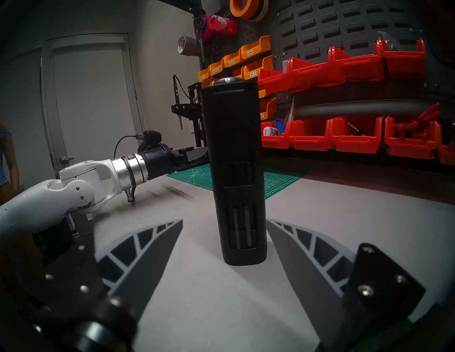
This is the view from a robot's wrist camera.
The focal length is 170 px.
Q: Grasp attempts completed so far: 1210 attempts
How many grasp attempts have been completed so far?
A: 1210 attempts
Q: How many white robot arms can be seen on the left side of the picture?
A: One
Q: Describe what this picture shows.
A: A gripper's two fingers are on either side of an upright black object on a pale work surface, with a white robot arm, a green mat and red and orange storage bins behind it.
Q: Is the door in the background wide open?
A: No, it's closed.
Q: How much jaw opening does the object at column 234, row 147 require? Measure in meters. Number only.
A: 0.052
